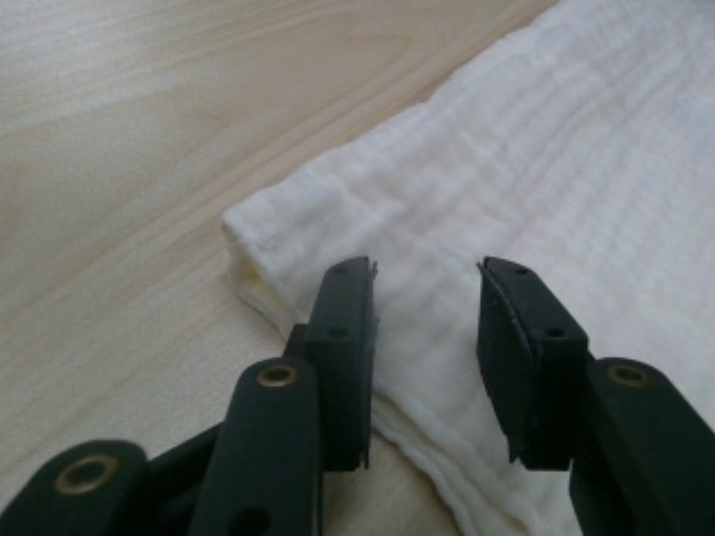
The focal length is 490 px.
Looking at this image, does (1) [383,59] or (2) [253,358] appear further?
(1) [383,59]

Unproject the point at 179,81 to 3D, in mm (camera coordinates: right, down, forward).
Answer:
(-54, -57, 149)

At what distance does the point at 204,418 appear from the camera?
10.3 cm

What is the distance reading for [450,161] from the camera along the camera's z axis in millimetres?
122

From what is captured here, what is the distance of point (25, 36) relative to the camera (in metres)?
0.147

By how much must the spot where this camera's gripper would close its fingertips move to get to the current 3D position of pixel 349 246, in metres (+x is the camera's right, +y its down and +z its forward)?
(-0.016, -0.012, -0.013)

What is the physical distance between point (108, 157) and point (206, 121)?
2.9 cm

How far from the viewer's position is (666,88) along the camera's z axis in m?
0.179

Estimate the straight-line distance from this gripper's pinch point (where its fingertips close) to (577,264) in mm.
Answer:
40

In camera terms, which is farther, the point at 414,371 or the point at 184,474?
the point at 414,371

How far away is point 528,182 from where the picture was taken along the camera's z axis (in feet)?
0.421

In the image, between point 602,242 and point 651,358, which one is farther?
point 602,242

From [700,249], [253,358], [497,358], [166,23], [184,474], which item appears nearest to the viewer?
[184,474]

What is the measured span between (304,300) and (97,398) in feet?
0.157

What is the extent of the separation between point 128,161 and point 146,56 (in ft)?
0.140

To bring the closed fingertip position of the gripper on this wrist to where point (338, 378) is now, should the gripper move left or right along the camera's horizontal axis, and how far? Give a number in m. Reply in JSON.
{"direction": "left", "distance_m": 0.018}

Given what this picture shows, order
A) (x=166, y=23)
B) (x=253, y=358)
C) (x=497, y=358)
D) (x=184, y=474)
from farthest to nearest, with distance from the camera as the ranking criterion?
1. (x=166, y=23)
2. (x=253, y=358)
3. (x=497, y=358)
4. (x=184, y=474)

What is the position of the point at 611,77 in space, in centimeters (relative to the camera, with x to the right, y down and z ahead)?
(9.0, -6.8, 16.7)

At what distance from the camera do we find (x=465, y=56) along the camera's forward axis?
7.24 inches

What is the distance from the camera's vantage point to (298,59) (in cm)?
16.5

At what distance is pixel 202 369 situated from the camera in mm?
107

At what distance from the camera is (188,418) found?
0.334 ft

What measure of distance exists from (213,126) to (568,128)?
0.108 metres

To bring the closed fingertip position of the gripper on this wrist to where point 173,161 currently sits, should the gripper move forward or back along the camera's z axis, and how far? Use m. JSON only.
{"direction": "forward", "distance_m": 0.021}

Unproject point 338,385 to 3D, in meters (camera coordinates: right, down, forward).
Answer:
(-0.003, 0.017, 0.072)

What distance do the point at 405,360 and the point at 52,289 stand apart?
3.15 inches

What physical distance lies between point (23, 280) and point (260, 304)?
0.179ft
